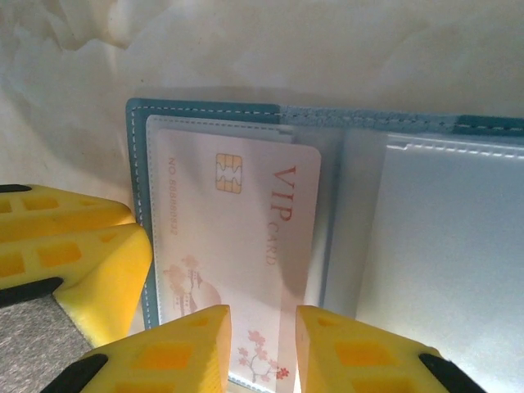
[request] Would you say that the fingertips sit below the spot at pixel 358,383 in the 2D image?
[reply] no
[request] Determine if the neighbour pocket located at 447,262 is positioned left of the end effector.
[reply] no
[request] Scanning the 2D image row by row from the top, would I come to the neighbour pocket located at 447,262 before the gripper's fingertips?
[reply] yes
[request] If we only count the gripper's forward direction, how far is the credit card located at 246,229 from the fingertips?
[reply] 2.2 cm
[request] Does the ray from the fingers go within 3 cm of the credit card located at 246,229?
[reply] yes
